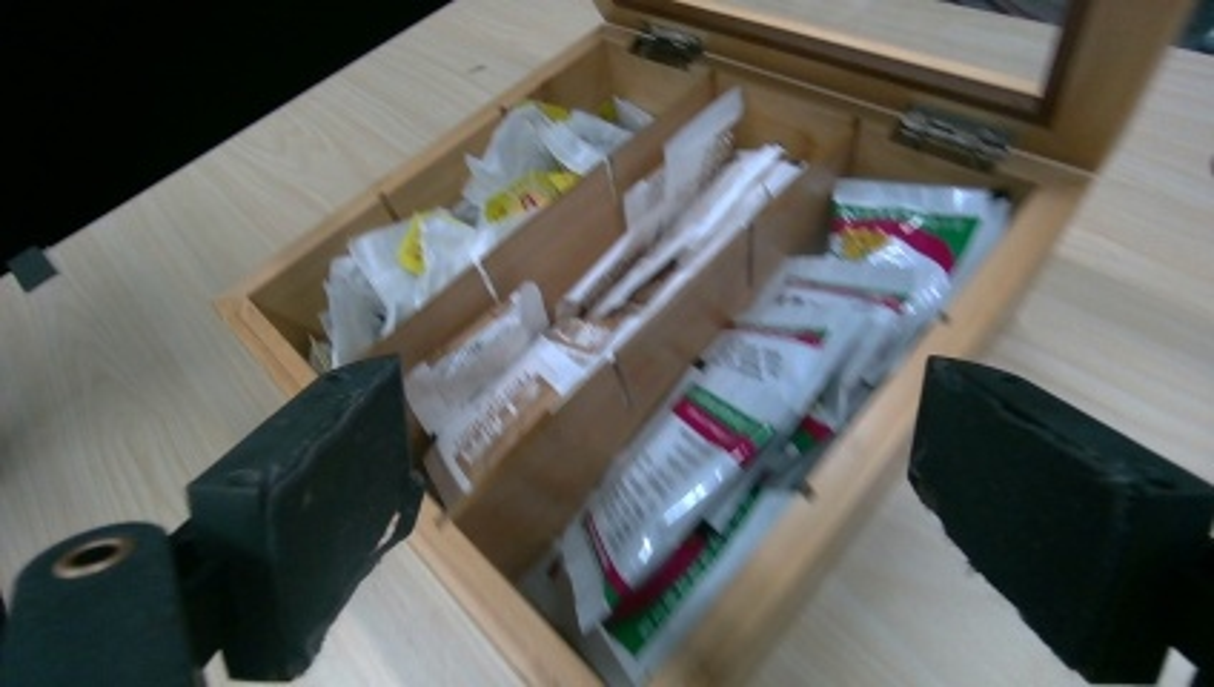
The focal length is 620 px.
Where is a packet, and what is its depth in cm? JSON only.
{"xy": [448, 379], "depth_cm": 23.4}
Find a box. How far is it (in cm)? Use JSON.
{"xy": [871, 107], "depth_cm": 23.6}
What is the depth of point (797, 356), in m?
0.193
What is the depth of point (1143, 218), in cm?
28.0
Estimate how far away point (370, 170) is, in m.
0.409
